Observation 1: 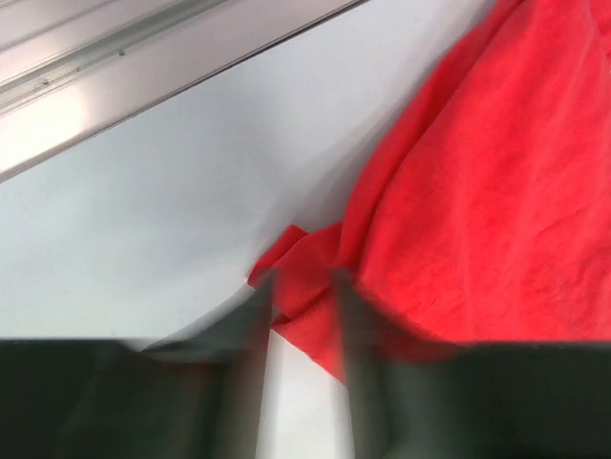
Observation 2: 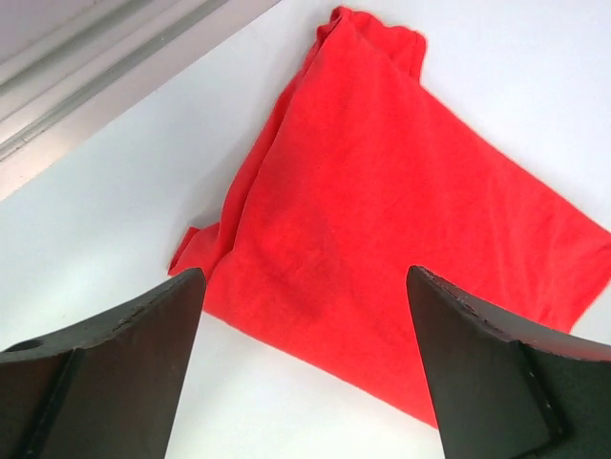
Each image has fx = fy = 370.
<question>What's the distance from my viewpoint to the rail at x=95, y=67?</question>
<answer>23.5 cm.</answer>
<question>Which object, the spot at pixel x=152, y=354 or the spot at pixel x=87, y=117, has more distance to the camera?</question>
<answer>The spot at pixel x=87, y=117.</answer>
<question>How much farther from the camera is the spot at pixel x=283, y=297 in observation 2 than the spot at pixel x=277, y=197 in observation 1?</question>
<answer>7.1 cm.</answer>
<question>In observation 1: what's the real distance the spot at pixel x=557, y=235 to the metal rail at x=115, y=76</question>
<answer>25.6 cm.</answer>
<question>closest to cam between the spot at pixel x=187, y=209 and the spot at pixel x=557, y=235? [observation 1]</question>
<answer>The spot at pixel x=187, y=209.</answer>
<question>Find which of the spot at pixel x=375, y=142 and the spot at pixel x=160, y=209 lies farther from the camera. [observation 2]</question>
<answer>The spot at pixel x=375, y=142.</answer>
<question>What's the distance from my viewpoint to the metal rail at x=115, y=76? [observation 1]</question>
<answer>14.3 cm.</answer>
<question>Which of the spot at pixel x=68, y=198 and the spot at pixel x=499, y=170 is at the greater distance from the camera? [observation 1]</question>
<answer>The spot at pixel x=499, y=170.</answer>
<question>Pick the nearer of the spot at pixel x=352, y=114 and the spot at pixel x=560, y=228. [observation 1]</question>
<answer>The spot at pixel x=352, y=114.</answer>
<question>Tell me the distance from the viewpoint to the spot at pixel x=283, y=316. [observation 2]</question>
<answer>24.5 cm.</answer>
